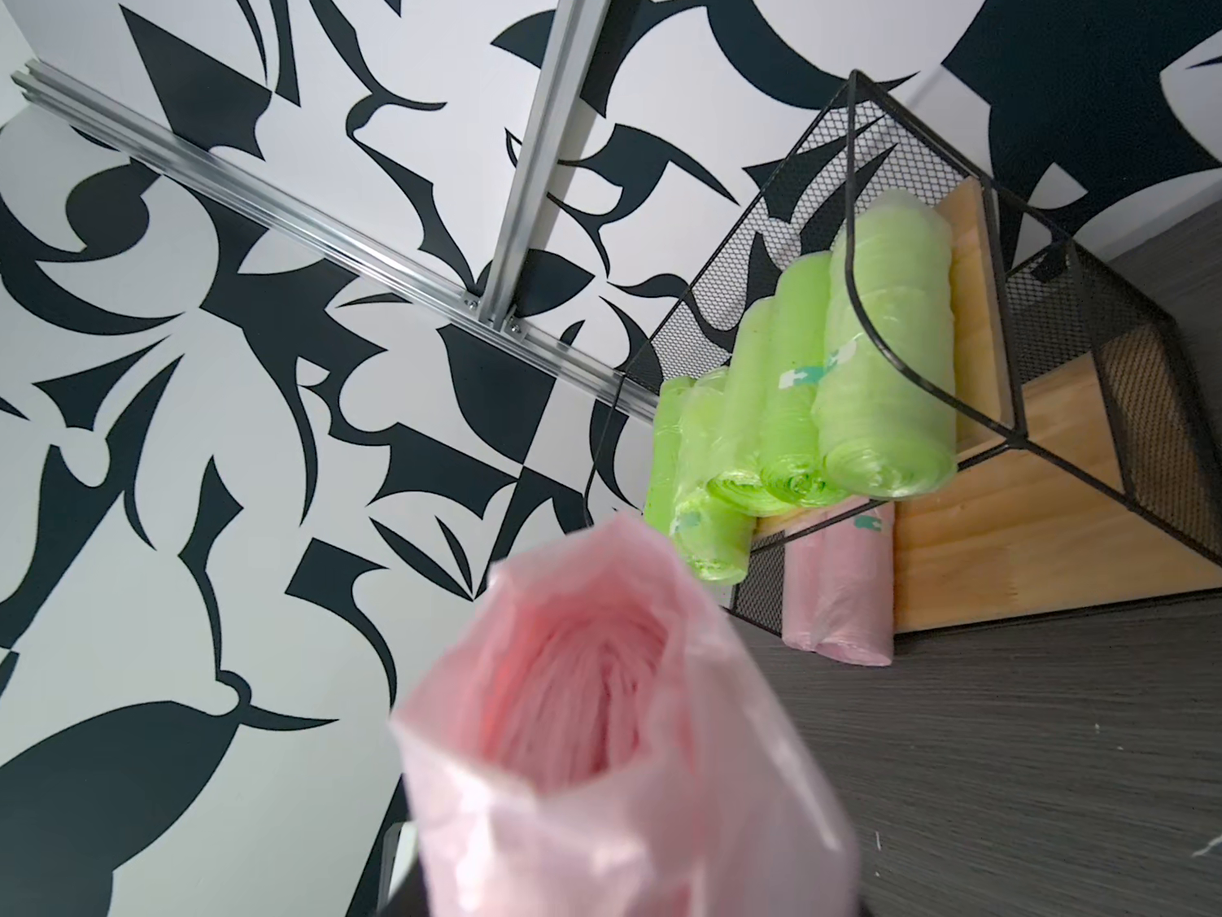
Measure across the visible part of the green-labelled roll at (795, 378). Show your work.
True size ≈ 13.6 cm
Edge pixels: (787, 268), (805, 506)
Size in pixels = √((805 − 787)² + (506 − 268)²) = 239 px
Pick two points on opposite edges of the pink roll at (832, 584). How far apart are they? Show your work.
True size ≈ 9.0 cm
Edge pixels: (784, 584), (892, 584)
Size in pixels = 892 − 784 = 108 px
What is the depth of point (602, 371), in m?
0.74
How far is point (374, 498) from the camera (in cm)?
60.3
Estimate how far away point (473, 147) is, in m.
0.52
